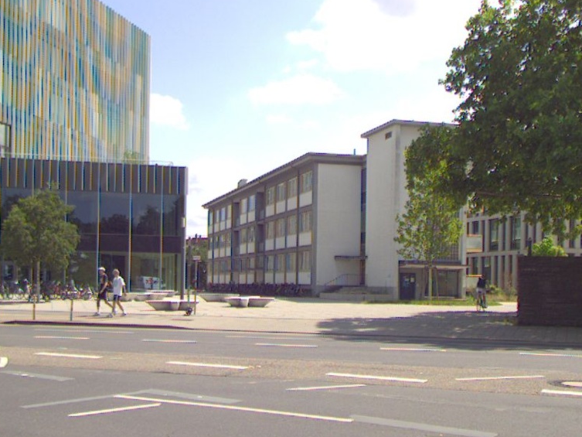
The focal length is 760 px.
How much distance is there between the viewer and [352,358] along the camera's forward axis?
40.2 feet

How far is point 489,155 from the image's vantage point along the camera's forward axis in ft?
93.3

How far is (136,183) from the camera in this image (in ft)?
198

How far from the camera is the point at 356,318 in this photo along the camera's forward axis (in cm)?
2639

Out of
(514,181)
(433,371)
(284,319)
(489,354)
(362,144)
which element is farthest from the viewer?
(362,144)

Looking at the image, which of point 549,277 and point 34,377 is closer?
point 34,377

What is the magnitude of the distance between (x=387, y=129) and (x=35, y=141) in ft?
98.3

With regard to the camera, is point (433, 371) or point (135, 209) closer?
point (433, 371)

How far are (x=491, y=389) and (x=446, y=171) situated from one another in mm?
23095

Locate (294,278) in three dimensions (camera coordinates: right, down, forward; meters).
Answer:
(0.21, 4.77, 62.34)

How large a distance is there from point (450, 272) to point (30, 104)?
37.5m

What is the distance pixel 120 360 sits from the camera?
11.5 m

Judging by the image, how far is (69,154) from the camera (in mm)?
58670

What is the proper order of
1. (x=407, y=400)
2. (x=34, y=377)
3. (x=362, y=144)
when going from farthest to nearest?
(x=362, y=144)
(x=34, y=377)
(x=407, y=400)

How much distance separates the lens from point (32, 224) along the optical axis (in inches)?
1522

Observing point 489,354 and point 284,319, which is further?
point 284,319

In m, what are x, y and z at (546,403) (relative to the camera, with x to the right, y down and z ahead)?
(2.85, 2.00, 8.68)

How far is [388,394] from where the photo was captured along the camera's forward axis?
8.79 metres

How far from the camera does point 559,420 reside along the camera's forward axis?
305 inches

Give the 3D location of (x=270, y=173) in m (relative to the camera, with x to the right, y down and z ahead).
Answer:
(-2.12, -4.07, 74.01)

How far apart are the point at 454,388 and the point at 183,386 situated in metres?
3.33

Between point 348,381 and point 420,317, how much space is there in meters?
17.7

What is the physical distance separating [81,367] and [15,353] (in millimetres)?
2219
